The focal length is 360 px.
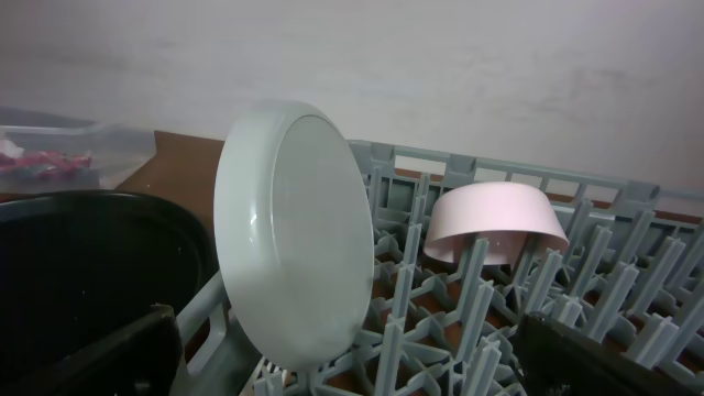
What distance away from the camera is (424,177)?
1.362ft

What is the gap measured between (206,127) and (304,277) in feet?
1.93

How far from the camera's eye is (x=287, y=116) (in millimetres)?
212

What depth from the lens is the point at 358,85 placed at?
585 millimetres

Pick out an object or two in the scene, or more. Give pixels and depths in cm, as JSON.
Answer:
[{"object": "plate", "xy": [297, 231], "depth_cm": 20.2}]

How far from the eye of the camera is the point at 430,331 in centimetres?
30.0

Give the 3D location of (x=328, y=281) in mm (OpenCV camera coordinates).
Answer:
(-13, 54, 227)

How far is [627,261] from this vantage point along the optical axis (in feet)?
1.29

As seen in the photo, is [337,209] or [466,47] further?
[466,47]

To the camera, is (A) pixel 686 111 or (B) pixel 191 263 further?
(A) pixel 686 111

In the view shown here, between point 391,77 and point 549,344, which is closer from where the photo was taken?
point 549,344

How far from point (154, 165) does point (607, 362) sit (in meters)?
0.65

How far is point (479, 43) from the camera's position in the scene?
1.684ft

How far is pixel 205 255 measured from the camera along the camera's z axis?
0.38 m

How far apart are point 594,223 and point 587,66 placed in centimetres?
24.3

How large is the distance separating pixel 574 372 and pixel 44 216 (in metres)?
0.55

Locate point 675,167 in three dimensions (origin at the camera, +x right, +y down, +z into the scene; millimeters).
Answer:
(473, -42, 512)

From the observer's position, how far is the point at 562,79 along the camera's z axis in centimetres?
50.4
